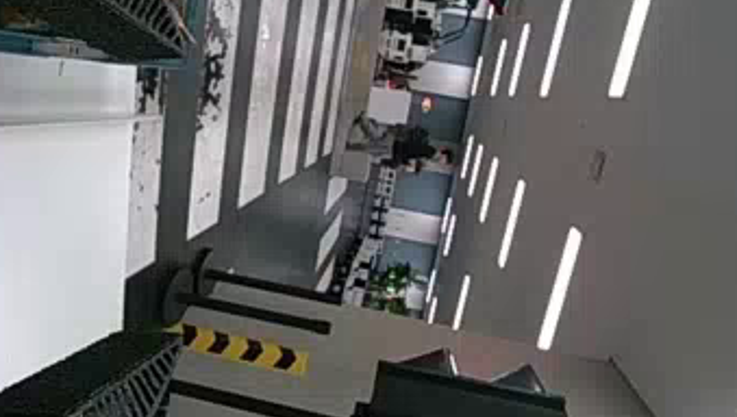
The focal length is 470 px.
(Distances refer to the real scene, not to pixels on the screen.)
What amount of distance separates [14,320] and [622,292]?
341.8 cm

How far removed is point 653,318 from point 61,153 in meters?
3.108

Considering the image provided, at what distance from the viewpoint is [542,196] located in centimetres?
545.2

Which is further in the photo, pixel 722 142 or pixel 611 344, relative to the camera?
pixel 611 344

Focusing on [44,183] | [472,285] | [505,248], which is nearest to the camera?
[44,183]

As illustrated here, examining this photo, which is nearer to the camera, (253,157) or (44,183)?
(44,183)

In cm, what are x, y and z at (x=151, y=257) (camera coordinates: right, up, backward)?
(-105.8, -23.8, -227.8)

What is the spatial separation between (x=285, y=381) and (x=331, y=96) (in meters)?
4.013

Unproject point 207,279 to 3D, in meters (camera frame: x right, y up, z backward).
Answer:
(-1.006, -0.441, -2.940)

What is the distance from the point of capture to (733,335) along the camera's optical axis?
2135 millimetres

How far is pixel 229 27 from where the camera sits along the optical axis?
8.541ft

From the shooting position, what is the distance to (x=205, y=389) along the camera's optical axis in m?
1.764

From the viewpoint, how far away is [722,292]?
225.3cm

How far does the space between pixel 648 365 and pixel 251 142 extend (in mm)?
2862

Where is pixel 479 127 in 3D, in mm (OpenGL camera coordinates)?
(2698, 1998, -11500)

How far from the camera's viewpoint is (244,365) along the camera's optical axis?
8.599ft

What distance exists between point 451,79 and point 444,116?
1151 mm

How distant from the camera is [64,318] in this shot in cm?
59.7

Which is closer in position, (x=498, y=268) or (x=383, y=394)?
(x=383, y=394)

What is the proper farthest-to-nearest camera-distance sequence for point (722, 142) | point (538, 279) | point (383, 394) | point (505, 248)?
point (505, 248) > point (538, 279) > point (722, 142) > point (383, 394)

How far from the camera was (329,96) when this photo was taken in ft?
18.550

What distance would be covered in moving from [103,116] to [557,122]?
555.3 cm

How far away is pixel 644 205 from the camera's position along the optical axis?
10.232ft
